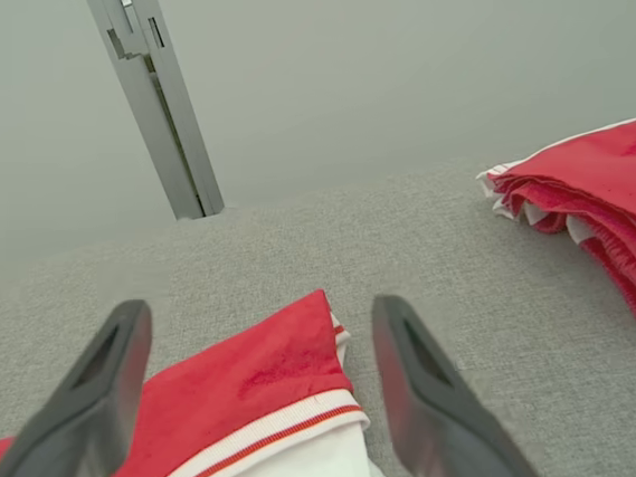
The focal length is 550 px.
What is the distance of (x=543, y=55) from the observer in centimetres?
70.8

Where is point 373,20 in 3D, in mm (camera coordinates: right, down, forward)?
(64, -257, 677)

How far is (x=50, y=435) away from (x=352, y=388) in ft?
0.653

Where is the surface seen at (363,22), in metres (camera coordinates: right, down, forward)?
(0.052, -0.255, 0.678)

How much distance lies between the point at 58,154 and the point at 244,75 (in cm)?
28.5

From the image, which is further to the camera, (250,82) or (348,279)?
(250,82)

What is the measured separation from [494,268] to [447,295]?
0.034 metres

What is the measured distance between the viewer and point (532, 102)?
28.97 inches

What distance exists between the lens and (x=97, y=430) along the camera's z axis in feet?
0.243

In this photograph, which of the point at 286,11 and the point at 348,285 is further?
the point at 286,11

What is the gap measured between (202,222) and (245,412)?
0.260 metres

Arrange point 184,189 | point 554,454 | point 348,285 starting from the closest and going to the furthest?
point 554,454, point 348,285, point 184,189

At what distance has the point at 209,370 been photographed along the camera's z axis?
0.238m

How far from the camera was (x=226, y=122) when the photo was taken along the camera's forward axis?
0.727 m

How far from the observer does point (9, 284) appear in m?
0.434

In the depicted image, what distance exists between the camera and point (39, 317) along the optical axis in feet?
1.196

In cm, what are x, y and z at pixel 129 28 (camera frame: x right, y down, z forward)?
(-23.3, -26.1, 66.6)

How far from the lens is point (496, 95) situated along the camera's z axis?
2.391 feet

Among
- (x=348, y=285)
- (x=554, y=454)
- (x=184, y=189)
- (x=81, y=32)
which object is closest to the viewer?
(x=554, y=454)

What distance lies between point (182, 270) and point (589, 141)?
0.880 feet

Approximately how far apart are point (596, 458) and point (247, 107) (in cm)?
60.0

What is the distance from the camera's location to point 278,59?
27.26 inches

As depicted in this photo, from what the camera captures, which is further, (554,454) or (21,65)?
(21,65)
